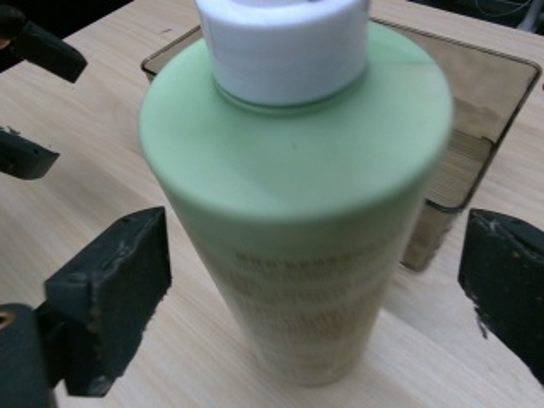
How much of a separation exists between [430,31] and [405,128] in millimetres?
417

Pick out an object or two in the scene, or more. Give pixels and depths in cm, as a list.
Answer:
- bottle [296,211]: 7.7 cm

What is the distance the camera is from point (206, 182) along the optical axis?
0.273 feet

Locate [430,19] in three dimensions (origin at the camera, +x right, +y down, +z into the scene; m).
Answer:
(0.193, -0.224, 0.440)

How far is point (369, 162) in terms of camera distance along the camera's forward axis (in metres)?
0.080

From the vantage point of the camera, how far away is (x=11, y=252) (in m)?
0.296

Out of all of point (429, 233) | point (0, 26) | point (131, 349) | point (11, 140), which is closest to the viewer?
point (131, 349)

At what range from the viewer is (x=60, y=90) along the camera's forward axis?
1.384ft

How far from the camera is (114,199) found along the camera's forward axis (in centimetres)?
31.8

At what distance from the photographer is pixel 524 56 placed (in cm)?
38.1

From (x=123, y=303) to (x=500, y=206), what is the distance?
29.1 cm

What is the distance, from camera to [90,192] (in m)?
0.326

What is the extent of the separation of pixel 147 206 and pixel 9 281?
11.3 centimetres

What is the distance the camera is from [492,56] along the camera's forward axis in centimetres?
26.8

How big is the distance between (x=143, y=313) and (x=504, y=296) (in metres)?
0.078

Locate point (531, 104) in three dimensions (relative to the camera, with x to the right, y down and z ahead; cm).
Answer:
(24.4, -9.4, 33.8)

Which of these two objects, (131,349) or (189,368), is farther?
(189,368)

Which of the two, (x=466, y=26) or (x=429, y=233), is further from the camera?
(x=466, y=26)
